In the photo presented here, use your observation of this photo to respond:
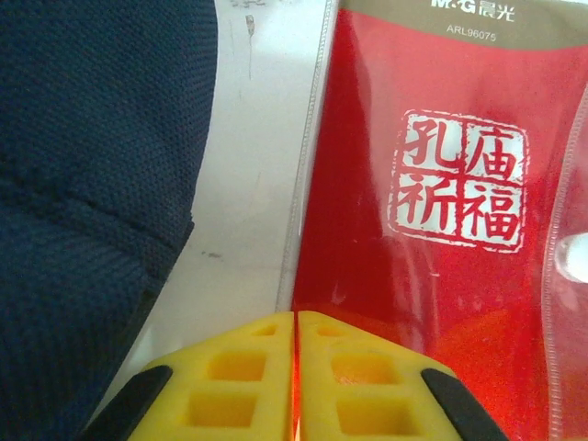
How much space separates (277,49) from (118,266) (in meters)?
0.07

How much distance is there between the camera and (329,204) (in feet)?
0.32

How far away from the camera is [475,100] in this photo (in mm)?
122

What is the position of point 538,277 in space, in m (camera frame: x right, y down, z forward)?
(0.082, 0.019, 0.119)

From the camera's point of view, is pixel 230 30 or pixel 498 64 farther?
pixel 498 64

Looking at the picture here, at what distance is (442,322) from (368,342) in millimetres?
37

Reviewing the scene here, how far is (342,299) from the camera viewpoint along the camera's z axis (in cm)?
9.5

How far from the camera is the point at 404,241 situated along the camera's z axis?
0.10 meters

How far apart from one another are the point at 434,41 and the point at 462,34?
1.2 cm

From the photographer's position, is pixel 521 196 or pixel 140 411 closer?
pixel 140 411

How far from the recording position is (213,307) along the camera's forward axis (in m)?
0.08

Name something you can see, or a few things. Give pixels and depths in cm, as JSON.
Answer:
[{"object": "red packet", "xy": [432, 276], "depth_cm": 10.3}]

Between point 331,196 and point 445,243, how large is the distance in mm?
38

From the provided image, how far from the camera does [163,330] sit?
0.247 ft

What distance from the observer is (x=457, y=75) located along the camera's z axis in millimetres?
121

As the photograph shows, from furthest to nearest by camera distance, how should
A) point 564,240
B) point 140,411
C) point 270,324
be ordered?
point 564,240 → point 270,324 → point 140,411

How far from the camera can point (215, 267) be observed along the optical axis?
81 mm

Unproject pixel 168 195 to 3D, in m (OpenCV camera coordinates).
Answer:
(-0.024, -0.005, 0.069)
